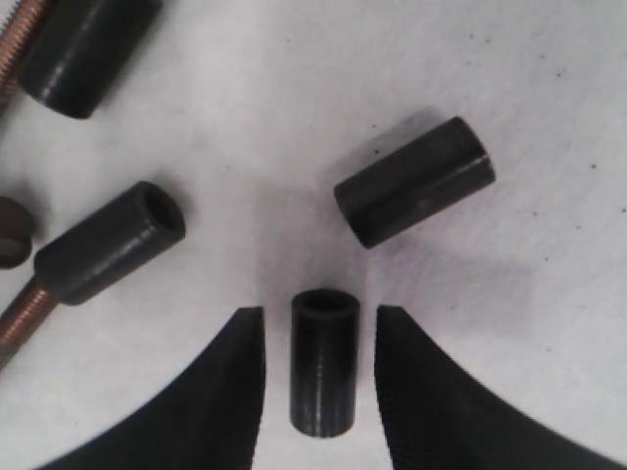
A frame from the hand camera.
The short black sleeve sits 123 mm from the camera.
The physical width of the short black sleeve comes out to 17 mm.
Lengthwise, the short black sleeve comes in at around 38 mm.
